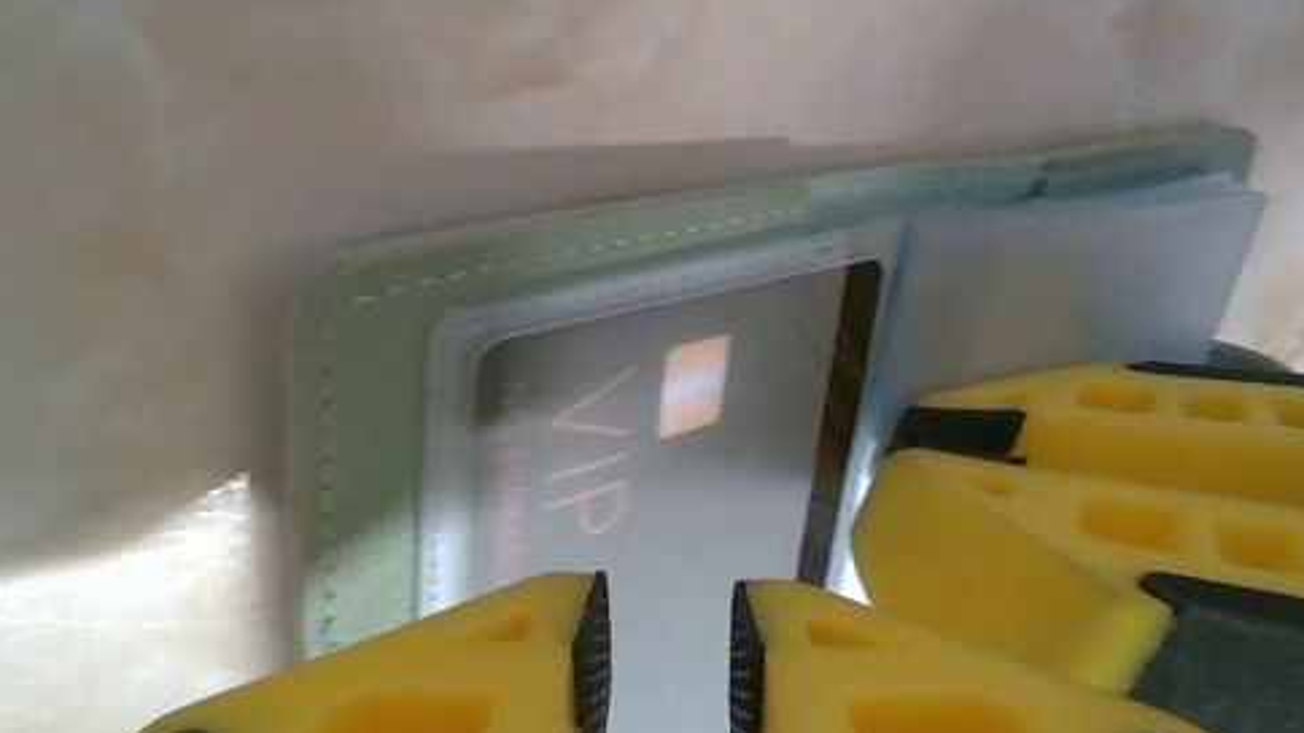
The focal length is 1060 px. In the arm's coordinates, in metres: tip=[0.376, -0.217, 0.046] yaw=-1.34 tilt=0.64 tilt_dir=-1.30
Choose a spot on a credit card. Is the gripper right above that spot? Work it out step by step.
Credit card: at (629, 462)
Where the gripper would land: (551, 504)
Gap right in the picture ≈ 0.009 m
Gap up in the picture ≈ 0.001 m
Picture right, in the arm's axes = (cos(yaw), sin(yaw)) = (cos(-1.34), sin(-1.34)) = (0.229, -0.973)
Picture up, in the arm's axes = (-sin(yaw), cos(yaw)) = (0.973, 0.229)
Move = gap right × picture right + gap up × picture up = 0.009 × (0.229, -0.973) + 0.001 × (0.973, 0.229) = (0.003, -0.009) m
New position = tip + move = (0.376, -0.217) + (0.003, -0.009) = (0.379, -0.226) m
Distance to move = √(0.003² + (-0.009)²) = 0.009 m
Lined up (within 0.02 m)? 0.009 < 0.02, so yes
